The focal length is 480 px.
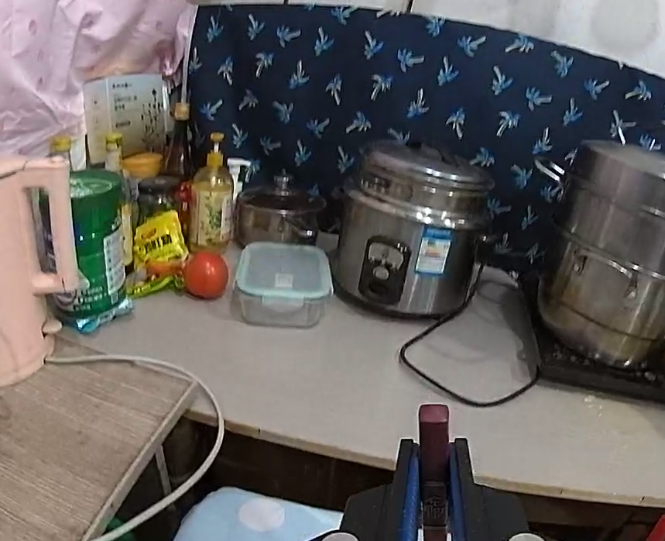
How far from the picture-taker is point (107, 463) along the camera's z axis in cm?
40.1

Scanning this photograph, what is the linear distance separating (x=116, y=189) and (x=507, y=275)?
826 mm

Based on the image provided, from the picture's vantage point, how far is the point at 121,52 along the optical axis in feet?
2.699

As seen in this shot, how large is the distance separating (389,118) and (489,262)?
395mm

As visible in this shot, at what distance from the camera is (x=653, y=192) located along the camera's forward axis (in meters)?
0.527

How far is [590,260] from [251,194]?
0.646 metres

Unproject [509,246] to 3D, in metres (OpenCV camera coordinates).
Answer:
(0.395, -0.058, 1.018)

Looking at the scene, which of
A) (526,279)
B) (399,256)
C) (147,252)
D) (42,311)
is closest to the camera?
(42,311)

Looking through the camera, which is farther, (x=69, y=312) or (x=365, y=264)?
(x=365, y=264)

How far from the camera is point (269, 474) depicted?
2.193 feet

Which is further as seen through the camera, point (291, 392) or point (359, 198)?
point (359, 198)

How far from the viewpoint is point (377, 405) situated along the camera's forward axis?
57.7 centimetres

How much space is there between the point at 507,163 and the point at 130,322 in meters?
0.762

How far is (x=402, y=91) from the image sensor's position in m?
0.915

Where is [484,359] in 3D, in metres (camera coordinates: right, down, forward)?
(0.234, 0.136, 0.701)

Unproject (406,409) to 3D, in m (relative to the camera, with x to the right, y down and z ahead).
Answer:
(0.091, 0.174, 0.575)

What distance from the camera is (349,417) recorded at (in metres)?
0.550

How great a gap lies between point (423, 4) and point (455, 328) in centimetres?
71.4

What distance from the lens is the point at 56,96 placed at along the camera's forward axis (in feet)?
2.263

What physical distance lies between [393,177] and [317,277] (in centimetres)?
19.1

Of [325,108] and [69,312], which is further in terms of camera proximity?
[325,108]

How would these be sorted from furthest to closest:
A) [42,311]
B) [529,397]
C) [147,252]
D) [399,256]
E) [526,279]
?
[526,279] → [147,252] → [399,256] → [529,397] → [42,311]

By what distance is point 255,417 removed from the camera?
532 millimetres
